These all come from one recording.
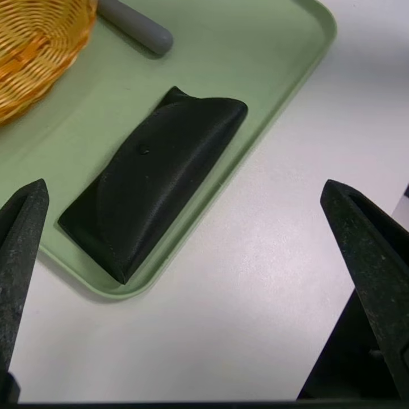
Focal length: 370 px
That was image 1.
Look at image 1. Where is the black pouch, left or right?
Left.
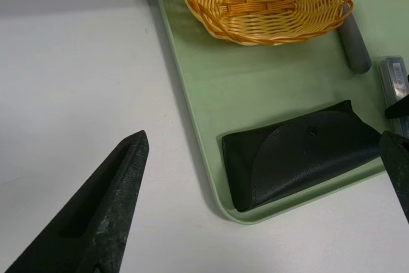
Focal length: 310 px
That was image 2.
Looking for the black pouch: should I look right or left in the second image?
Right.
